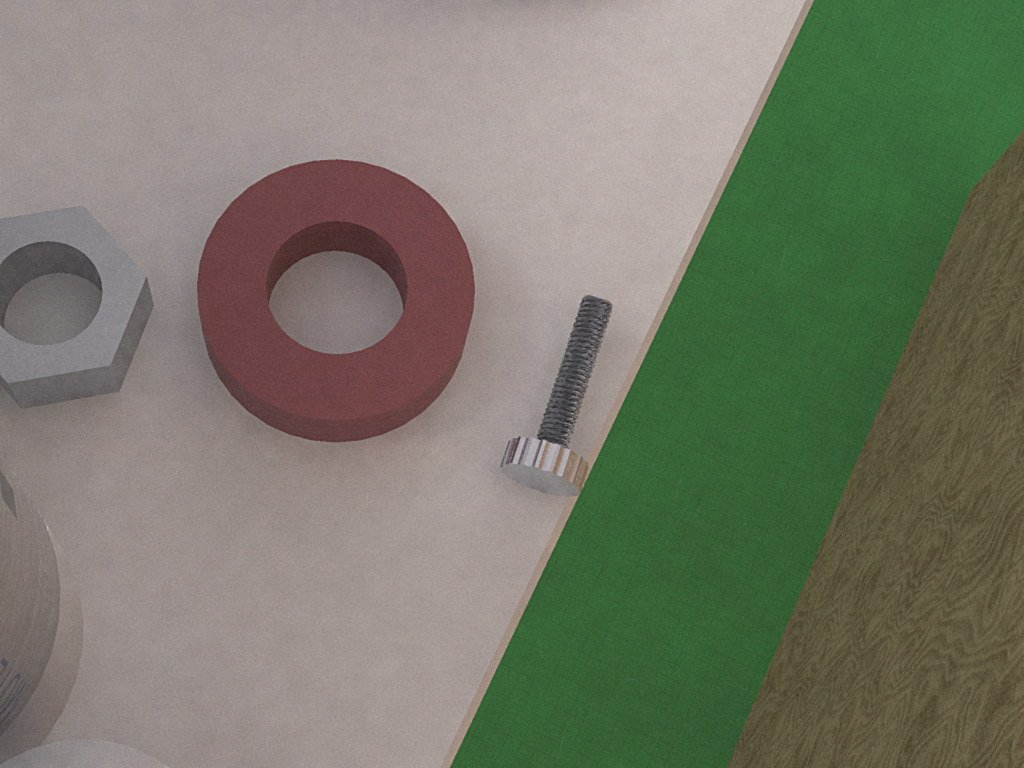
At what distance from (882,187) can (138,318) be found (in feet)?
2.712

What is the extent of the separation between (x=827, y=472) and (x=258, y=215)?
2.431ft

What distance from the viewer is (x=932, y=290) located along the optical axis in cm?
113.8

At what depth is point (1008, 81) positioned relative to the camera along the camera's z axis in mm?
1202

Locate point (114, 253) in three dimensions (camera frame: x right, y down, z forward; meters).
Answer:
(-0.089, -0.029, 0.411)

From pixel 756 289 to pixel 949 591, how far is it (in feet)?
1.393

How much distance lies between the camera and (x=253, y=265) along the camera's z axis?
415 millimetres

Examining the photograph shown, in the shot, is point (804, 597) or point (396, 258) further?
point (804, 597)

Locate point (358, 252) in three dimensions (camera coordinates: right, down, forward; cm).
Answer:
(-3.7, -3.1, 43.7)

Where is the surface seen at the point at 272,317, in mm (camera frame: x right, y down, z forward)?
(-54, -15, 412)

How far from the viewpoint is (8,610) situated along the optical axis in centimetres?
31.4

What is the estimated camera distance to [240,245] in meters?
0.416

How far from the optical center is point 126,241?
43.3cm

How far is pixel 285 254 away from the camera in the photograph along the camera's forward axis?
42.5 cm

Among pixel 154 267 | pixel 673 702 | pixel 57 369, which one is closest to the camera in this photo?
pixel 57 369

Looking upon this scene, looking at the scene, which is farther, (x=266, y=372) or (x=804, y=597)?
(x=804, y=597)

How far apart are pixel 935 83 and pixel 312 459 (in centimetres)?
86.4

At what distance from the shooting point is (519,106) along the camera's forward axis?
0.454 meters

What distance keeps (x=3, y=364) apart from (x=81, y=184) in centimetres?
5.7

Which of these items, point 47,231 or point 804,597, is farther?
point 804,597

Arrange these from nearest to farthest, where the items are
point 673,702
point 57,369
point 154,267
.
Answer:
point 57,369 < point 154,267 < point 673,702

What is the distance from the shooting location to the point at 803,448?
1.113 meters

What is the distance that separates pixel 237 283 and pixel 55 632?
0.300 feet
